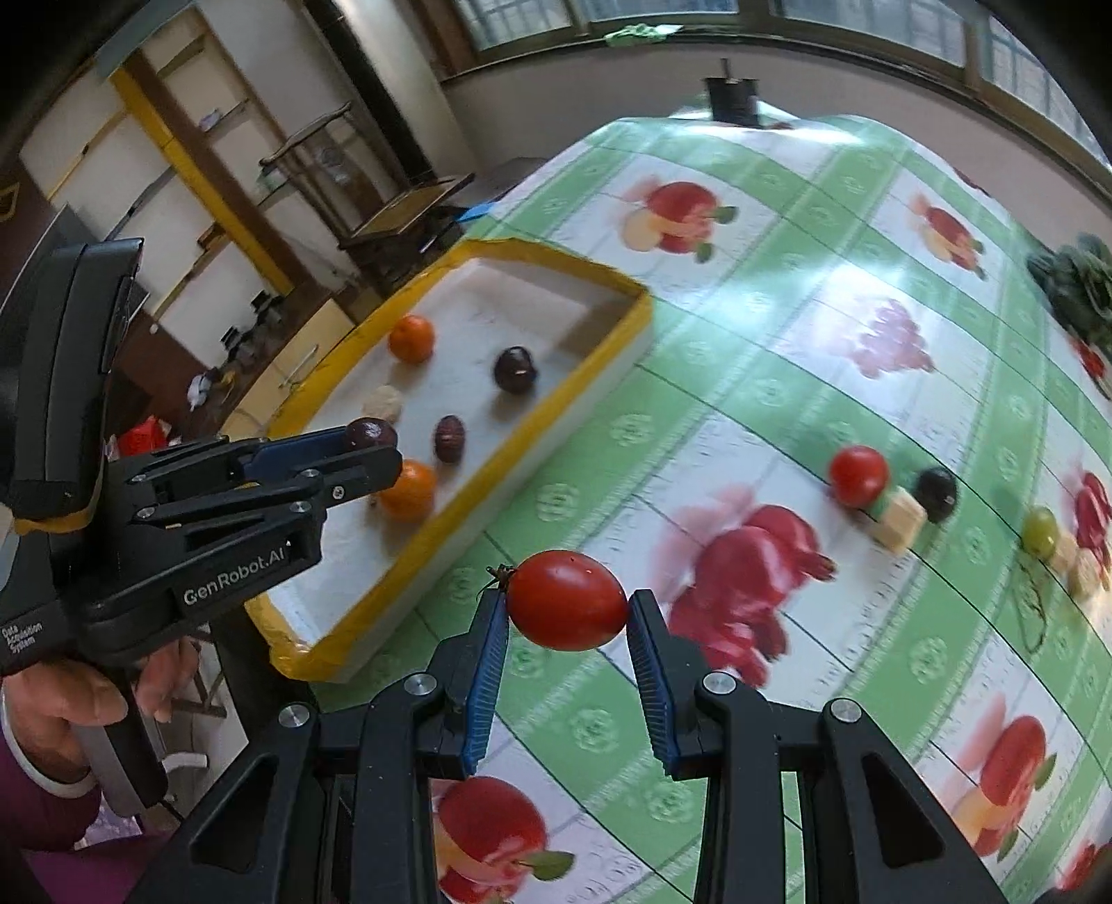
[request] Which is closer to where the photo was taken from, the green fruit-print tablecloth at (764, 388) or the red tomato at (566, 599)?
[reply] the red tomato
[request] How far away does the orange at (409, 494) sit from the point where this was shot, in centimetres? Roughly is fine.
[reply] around 23 centimetres
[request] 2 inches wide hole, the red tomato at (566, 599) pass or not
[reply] yes
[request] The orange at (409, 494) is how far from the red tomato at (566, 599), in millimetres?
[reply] around 148 millimetres
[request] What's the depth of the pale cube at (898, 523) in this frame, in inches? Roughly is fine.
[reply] around 6 inches
